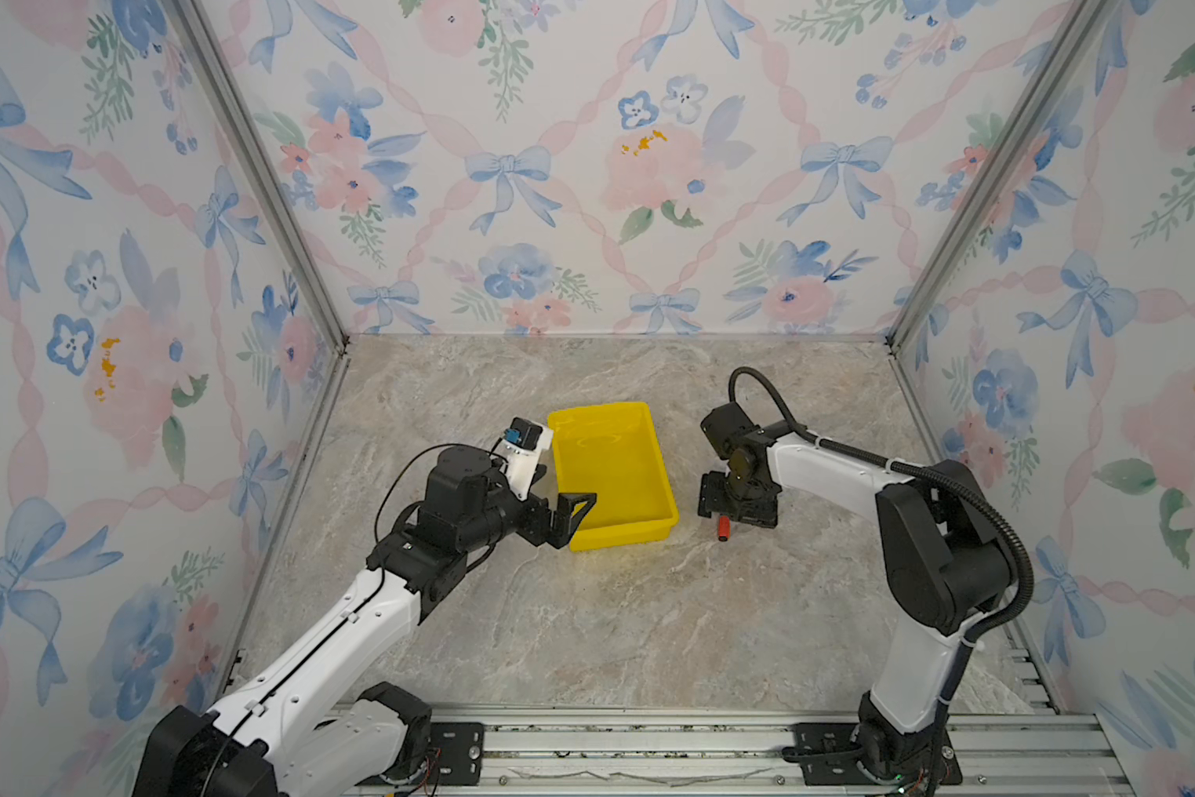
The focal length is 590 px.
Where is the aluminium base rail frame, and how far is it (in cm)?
(715, 740), 77.7 cm
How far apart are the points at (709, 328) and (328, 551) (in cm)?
84.5
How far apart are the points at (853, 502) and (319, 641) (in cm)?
51.1
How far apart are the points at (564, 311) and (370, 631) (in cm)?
81.3
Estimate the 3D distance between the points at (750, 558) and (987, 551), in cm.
43.8
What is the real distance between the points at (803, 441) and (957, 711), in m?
0.464
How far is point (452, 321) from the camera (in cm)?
123.0
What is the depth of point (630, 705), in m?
0.798
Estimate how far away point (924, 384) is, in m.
1.183
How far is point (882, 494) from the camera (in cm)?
52.3
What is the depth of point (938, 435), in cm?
113.1
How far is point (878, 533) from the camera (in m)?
0.541
